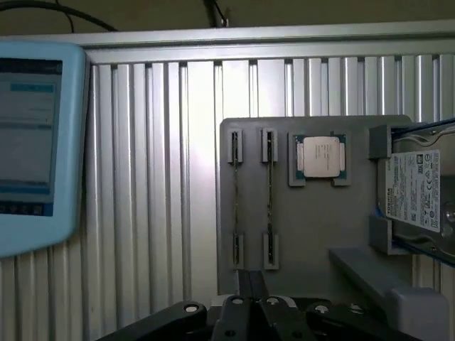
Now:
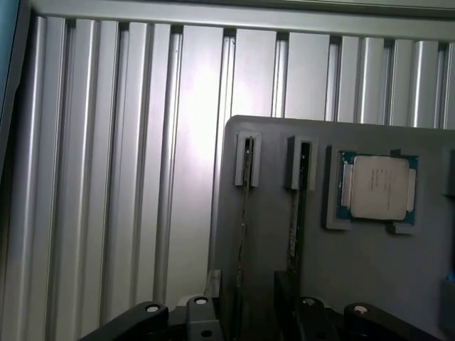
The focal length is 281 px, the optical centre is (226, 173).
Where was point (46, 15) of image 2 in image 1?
[98, 64]
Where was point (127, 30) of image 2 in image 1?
[150, 68]
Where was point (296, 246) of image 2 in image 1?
[270, 198]
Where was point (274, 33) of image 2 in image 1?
[247, 61]
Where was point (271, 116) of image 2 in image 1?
[249, 116]
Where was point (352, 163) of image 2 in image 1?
[302, 142]
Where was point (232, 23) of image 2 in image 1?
[219, 57]
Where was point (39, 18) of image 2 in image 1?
[94, 66]
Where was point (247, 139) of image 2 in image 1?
[232, 133]
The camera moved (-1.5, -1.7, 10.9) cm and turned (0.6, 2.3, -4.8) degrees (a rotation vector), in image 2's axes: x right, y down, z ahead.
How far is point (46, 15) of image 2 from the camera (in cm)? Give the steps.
Same point in image 1: (98, 64)
Lens distortion: small
Corrected for the turn = (98, 64) rotated by (-0.6, -2.3, 4.8) degrees = (94, 54)
Shift in x = 94 - 46 = 48 px
Pixels from centre = 94 - 226 = -132 px
Depth = (focal length × move right - pixels from centre × move ahead) / shift = (281 × (-1.5) - (-132) × 10.9) / 48 = (-421.5 - (-1438.8)) / 48 = 1017.3 / 48 = 21.2 cm
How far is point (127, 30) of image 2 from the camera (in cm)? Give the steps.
Same point in image 1: (150, 68)
Lens distortion: small
Corrected for the turn = (150, 68) rotated by (-0.6, -2.3, 4.8) degrees = (147, 64)
Shift in y = 64 - 30 = 34 px
Pixels from centre = 64 - 173 = -109 px
Depth = (focal length × move down - pixels from centre × move ahead) / shift = (281 × (-1.7) - (-109) × 10.9) / 34 = (-477.7 - (-1188.1)) / 34 = 710.4 / 34 = 20.9 cm
